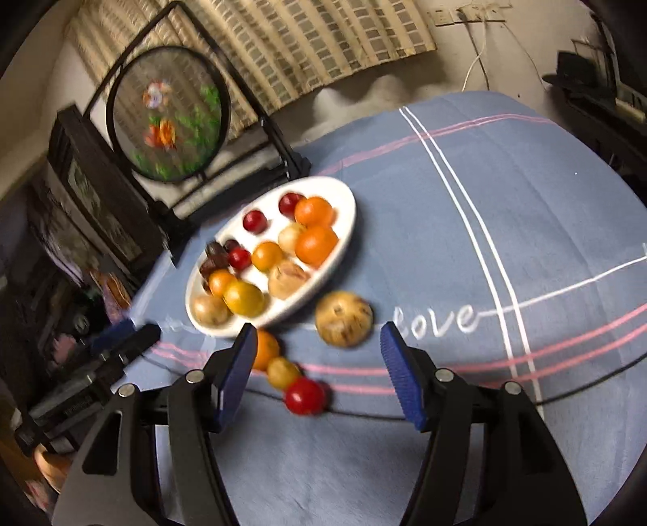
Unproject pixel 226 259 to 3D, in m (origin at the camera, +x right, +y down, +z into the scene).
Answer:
(-0.119, -0.006, 0.299)

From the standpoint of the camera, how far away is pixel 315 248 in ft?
0.763

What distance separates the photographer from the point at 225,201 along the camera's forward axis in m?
0.475

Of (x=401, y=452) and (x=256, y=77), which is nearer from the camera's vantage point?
(x=401, y=452)

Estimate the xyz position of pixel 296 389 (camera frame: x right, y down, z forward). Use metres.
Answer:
(-0.017, 0.088, 0.159)

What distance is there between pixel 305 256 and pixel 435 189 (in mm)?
157

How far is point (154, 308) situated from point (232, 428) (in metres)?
0.357

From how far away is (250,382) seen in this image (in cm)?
21.0

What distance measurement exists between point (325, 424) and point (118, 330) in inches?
8.45

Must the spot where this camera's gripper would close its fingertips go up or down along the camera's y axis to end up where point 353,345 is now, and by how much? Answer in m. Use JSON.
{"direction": "down", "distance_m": 0.025}

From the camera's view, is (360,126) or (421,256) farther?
(360,126)

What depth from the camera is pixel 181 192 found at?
127.8cm

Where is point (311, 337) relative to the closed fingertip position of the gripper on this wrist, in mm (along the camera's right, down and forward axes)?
(-9, 28, 85)

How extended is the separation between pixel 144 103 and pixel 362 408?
22.12 inches

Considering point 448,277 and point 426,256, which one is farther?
point 426,256

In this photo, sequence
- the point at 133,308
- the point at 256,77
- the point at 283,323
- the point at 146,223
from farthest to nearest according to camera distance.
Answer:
1. the point at 146,223
2. the point at 256,77
3. the point at 133,308
4. the point at 283,323

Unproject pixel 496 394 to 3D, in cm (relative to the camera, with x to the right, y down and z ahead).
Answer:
(6.2, 4.6, 6.2)

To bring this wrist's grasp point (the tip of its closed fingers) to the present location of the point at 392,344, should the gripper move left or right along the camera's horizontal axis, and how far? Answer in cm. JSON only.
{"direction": "right", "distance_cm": 3.0}

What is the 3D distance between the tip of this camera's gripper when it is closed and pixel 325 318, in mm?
58

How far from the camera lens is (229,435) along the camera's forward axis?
179mm

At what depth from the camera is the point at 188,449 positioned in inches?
1.67

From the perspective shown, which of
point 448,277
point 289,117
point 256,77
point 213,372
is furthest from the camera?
point 289,117

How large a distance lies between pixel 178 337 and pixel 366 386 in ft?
0.904

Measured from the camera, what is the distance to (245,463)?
15.4cm

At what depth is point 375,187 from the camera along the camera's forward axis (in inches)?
11.76

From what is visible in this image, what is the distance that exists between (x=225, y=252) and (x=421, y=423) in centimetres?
32.9

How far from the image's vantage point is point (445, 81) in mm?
682
